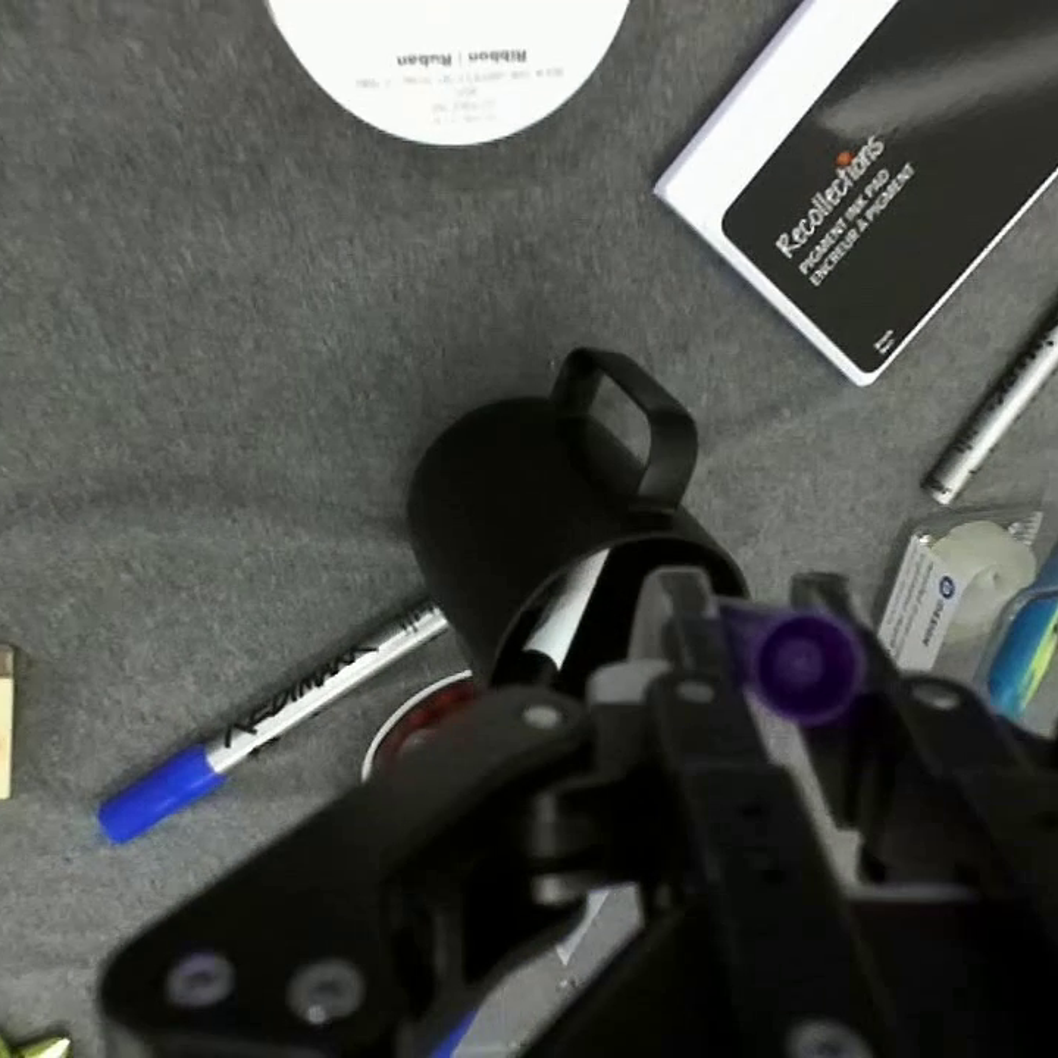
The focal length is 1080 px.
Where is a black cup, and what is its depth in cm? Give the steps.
Pixel: (538, 497)
Edge pixels: (437, 603), (697, 451)
Span in pixels = √((697 − 437)² + (603 − 451)²) = 301 px
Actual span ≈ 9.7 cm
Depth = focal length × actual span ÷ span in pixels = 1080 × 9.7 ÷ 301 = 34.8 cm
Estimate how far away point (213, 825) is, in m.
0.435
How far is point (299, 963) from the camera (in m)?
0.084
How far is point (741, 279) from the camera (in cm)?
38.8
